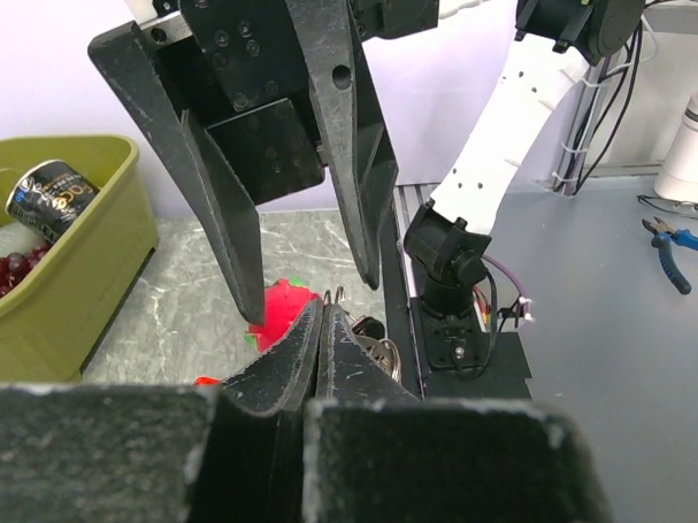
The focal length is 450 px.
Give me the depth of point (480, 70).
679 millimeters
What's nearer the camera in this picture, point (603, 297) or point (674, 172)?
Point (603, 297)
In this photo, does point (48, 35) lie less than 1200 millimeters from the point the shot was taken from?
Yes
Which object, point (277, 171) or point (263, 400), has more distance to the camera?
Point (277, 171)
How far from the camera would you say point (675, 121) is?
822 millimeters
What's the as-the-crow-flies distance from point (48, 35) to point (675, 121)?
1048 millimeters
